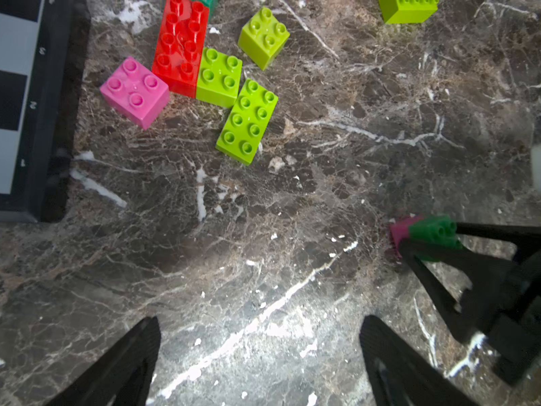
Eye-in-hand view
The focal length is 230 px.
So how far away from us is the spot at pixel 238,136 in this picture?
18.3 centimeters.
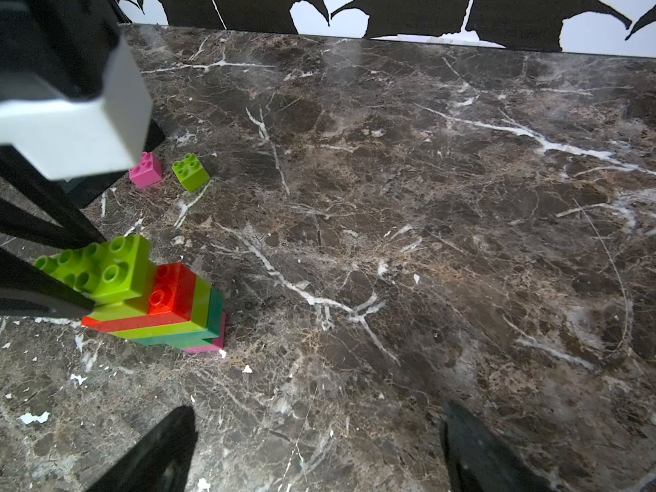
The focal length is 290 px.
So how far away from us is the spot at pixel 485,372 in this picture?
21.6 centimeters.
